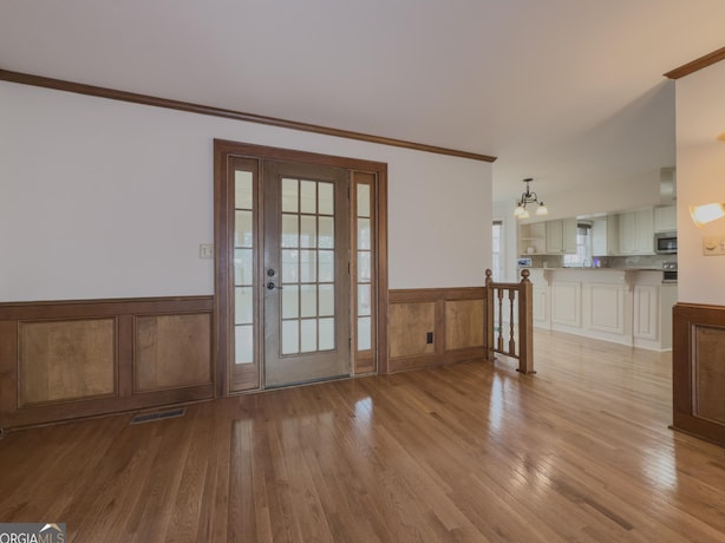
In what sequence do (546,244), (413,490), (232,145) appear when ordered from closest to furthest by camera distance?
(413,490) < (232,145) < (546,244)

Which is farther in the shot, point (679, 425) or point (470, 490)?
point (679, 425)

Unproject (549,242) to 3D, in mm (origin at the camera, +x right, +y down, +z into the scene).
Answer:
(3761, -588, 6698)

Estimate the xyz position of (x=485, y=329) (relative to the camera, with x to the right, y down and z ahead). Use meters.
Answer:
(1.49, 0.70, 4.04)

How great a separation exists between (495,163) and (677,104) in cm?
209

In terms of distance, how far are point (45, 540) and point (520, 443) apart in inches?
94.9

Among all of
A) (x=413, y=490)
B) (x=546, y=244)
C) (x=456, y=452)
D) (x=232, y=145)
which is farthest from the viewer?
(x=546, y=244)

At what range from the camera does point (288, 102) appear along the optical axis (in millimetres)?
2653

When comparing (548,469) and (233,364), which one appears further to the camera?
(233,364)

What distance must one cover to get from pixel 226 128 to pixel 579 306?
548 cm

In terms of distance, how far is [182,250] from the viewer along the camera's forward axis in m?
2.69

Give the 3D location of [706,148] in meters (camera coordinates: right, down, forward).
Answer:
(2.23, -0.80, 2.17)

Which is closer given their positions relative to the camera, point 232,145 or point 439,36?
point 439,36

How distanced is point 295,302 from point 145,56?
210cm

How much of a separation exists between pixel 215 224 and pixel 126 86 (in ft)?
3.76

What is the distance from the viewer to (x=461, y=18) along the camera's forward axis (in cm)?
178

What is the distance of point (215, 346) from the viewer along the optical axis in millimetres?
2775

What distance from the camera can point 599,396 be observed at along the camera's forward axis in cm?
285

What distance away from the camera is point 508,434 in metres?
2.21

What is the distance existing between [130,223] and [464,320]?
11.3 feet

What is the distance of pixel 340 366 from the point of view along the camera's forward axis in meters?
3.32

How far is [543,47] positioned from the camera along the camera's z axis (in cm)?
202

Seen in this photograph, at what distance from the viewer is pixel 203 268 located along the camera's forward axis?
9.04 feet
